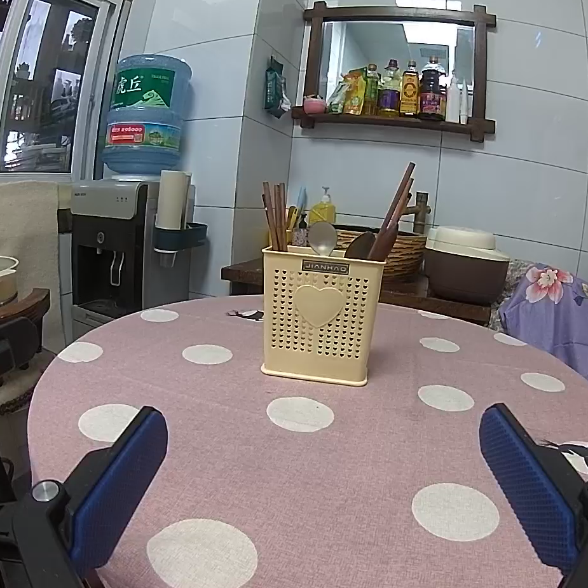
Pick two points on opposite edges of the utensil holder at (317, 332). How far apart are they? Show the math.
Actual span ≈ 13.2 cm
Edge pixels: (263, 307), (374, 322)
Span in the image = √((374 − 263)² + (322 − 307)²) = 112 px
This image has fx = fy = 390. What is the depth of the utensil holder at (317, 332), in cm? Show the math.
Depth = focal length × actual span / span in the image = 390 × 13.2 / 112 = 46.0 cm
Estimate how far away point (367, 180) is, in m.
1.460
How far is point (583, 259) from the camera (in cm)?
125.8
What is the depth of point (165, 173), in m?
1.005
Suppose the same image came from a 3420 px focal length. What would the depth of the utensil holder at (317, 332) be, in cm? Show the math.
Depth = focal length × actual span / span in the image = 3420 × 13.2 / 112 = 403.1 cm
